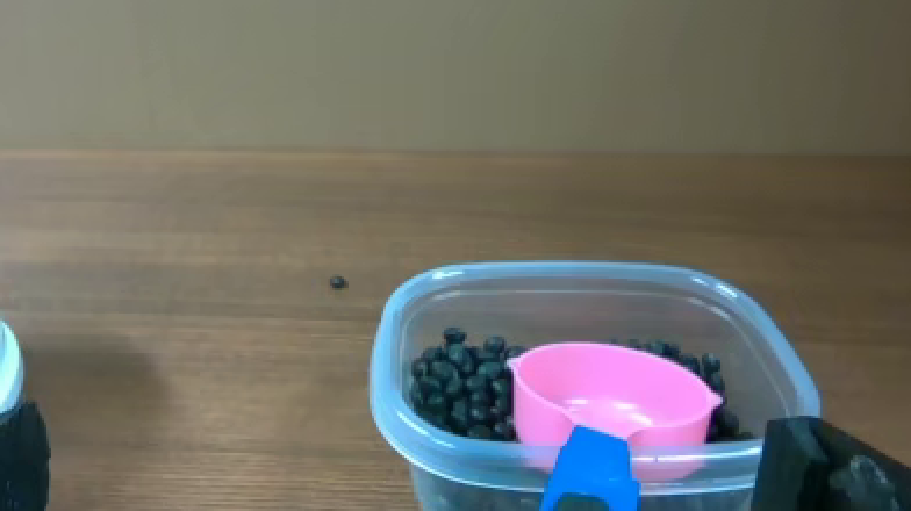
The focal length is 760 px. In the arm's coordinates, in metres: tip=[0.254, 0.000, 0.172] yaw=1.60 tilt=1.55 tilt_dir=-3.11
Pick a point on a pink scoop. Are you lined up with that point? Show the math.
Pink scoop: pixel (612, 389)
Going straight down, the gripper lands: below the picture
Error right in the picture ≈ 0.080 m
Error up in the picture ≈ 0.169 m
Picture right, in the arm's axes = (cos(yaw), sin(yaw)) = (cos(1.60), sin(1.60)) = (-0.029, 1.000)
Picture up, in the arm's axes = (-sin(yaw), cos(yaw)) = (-1.000, -0.029)
Move = error right × picture right + error up × picture up = 0.080 × (-0.029, 1.000) + 0.169 × (-1.000, -0.029) = (-0.171, 0.075) m
New position = tip + move = (0.254, 0.000) + (-0.171, 0.075) = (0.083, 0.075) m
Distance to move = √((-0.171)² + 0.075²) = 0.187 m
Lined up (within 0.02 m)? 0.187 ≥ 0.02, so no
